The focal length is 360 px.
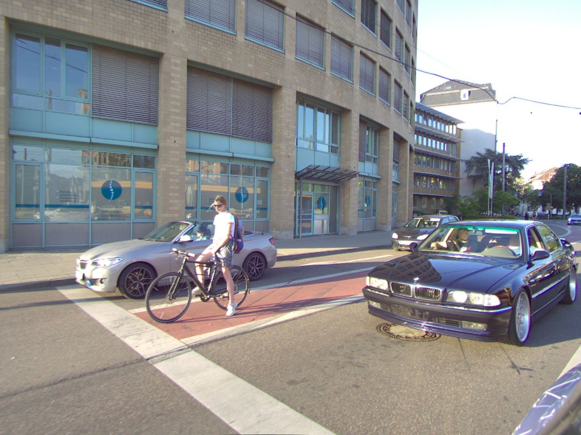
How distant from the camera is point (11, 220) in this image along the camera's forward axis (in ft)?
35.8

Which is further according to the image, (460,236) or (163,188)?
(163,188)

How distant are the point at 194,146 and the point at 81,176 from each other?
4204 mm

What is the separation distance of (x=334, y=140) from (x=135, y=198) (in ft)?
40.5

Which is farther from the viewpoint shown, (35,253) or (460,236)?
(35,253)

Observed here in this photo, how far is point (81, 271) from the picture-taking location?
20.6 feet

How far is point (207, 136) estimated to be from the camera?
577 inches

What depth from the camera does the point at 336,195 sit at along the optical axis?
2091 cm

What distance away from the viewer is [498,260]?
15.7 feet

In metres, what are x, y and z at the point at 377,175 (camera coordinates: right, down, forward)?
(5.84, -2.73, 24.78)

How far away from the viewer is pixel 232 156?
15469mm

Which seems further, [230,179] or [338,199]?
[338,199]

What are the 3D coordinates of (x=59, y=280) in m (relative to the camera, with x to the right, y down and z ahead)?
(-4.96, 1.29, 7.43)

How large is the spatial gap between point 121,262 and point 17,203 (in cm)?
766

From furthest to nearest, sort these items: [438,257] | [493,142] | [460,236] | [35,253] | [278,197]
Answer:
[493,142], [278,197], [35,253], [460,236], [438,257]

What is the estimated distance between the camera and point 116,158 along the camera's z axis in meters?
15.0

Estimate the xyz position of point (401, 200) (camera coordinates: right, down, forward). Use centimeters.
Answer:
(899, -132, 2987)

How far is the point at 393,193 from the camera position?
83.9 ft

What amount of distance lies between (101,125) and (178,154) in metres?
2.77

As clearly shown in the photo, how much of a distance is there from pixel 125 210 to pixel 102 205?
796 millimetres

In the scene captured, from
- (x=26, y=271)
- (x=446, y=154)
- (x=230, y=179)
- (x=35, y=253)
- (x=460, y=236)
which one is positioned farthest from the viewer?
(x=446, y=154)

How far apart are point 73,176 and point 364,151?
1662 centimetres

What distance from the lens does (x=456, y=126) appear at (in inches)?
2522
